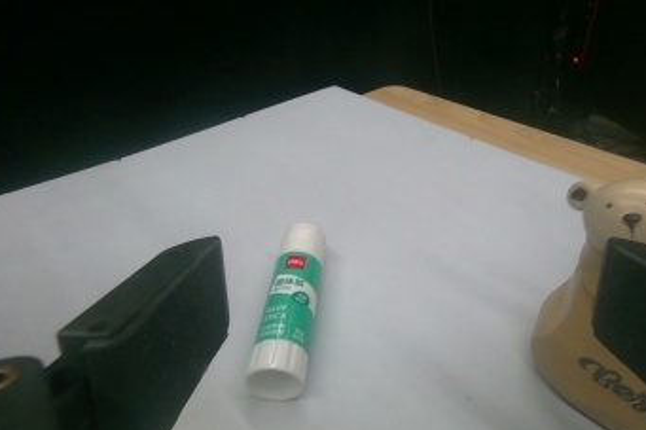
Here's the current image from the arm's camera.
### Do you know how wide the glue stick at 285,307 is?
24 mm

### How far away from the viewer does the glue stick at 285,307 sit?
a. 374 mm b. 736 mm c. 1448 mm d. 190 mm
d. 190 mm

